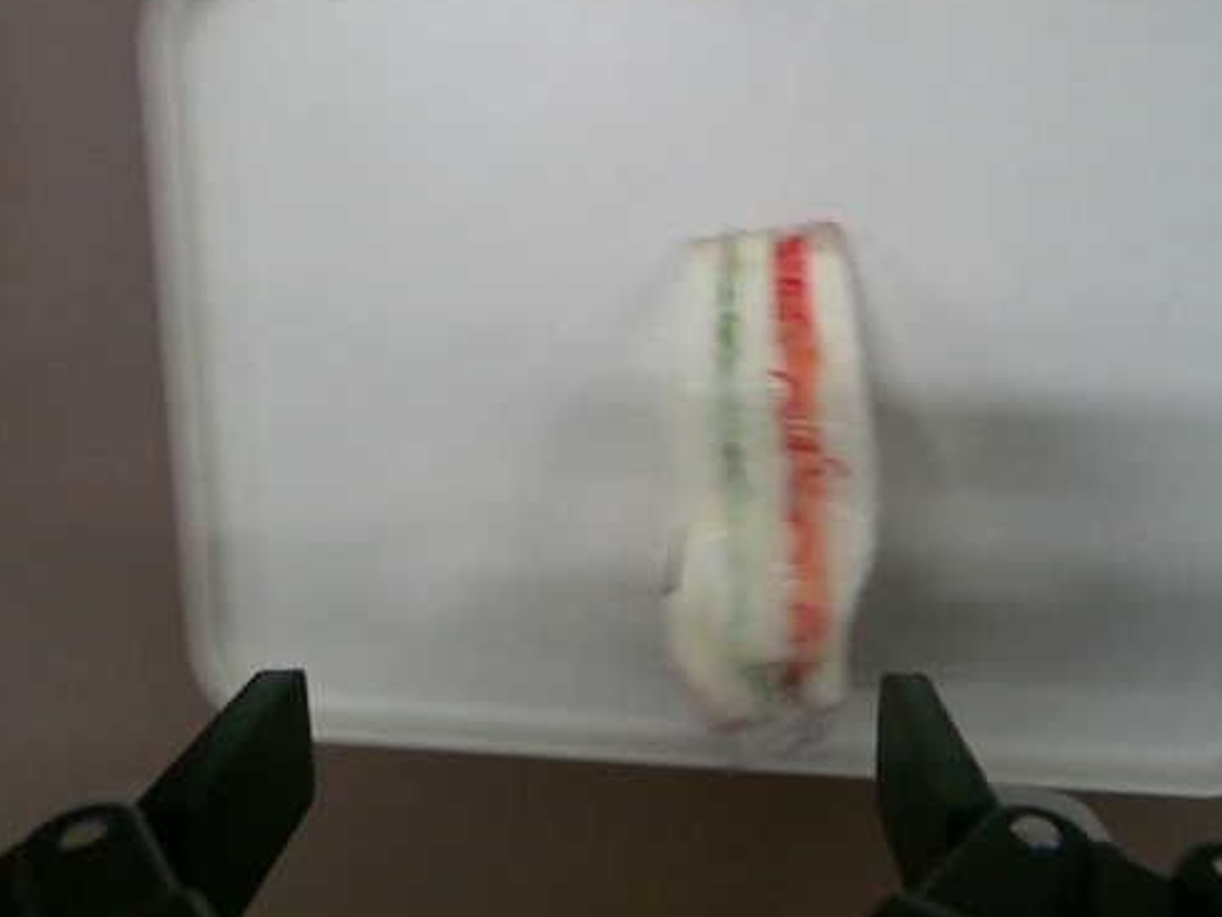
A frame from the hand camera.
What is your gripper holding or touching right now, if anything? Nothing; its fingers are open
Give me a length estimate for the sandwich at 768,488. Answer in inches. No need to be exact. Probably 6in.
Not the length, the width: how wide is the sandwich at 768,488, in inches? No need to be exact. I'd put it at 2in.
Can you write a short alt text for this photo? A slightly blurry view of a layered sandwich with green and red-orange fillings on a white tray, with dark gripper fingers at the bottom edge.
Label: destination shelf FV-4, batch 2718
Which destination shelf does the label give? The label gives destination shelf FV-4.
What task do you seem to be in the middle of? I seem to be picking up a wrapped sandwich from a white tray or placing it there.
